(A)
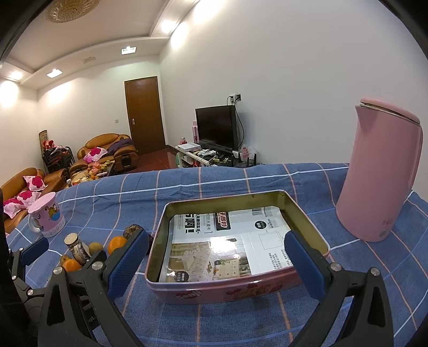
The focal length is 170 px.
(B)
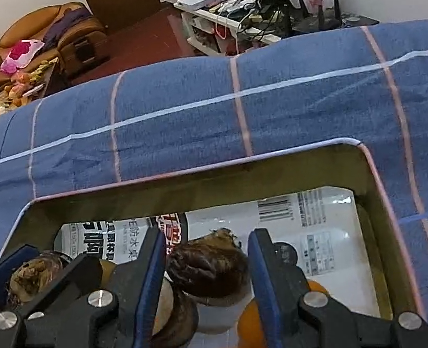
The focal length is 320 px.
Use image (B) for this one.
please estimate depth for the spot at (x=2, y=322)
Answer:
Close to 0.06 meters.
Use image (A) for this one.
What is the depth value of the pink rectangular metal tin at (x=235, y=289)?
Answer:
It's 0.13 meters away.
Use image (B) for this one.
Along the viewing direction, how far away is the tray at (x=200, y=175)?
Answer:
0.17 meters.
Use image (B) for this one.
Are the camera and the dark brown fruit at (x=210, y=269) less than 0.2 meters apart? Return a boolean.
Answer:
true
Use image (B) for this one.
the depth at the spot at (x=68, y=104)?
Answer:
Roughly 0.24 meters.
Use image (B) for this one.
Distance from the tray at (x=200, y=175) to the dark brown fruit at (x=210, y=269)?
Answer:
My estimate is 0.06 meters.
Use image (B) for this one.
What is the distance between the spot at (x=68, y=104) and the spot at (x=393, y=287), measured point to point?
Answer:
Estimated: 0.25 meters.
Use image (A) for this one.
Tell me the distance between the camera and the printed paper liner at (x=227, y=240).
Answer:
About 0.23 meters from the camera.
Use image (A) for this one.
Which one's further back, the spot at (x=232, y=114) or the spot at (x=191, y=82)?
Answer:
The spot at (x=191, y=82) is further.
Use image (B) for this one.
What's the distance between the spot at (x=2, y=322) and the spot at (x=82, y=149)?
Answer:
It's about 0.18 meters.
